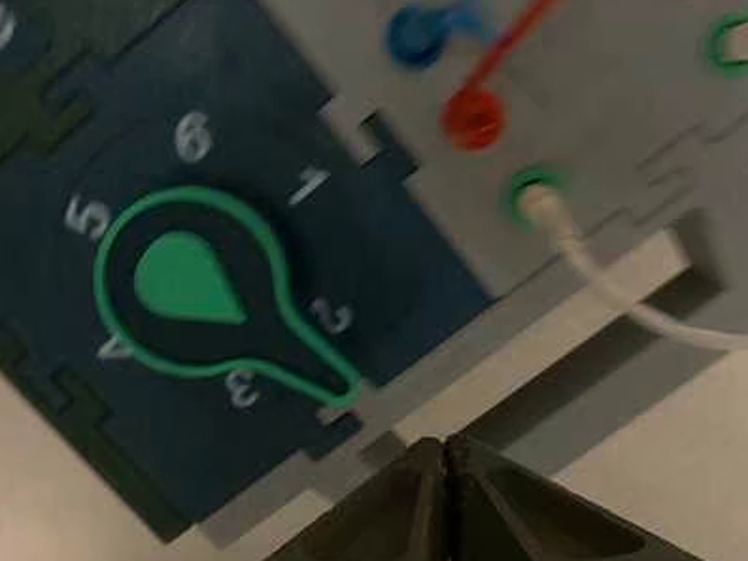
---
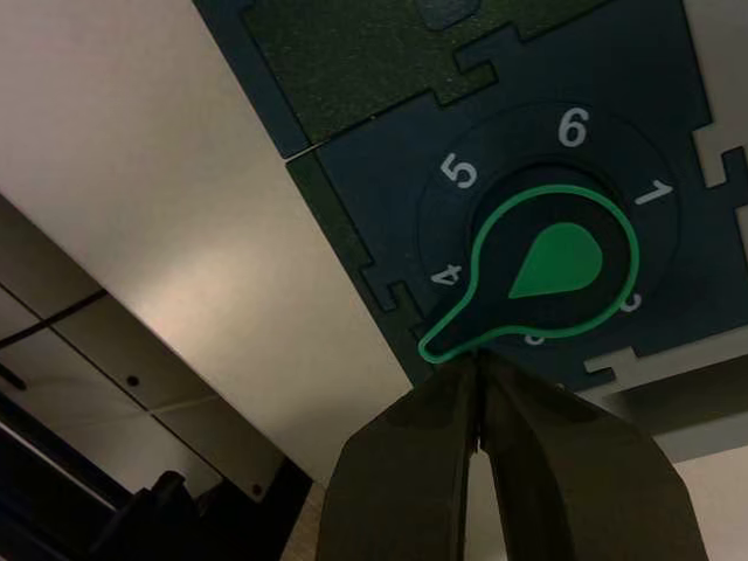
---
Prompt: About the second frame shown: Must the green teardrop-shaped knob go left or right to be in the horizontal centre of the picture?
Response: Left.

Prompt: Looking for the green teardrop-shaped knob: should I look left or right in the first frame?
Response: Left.

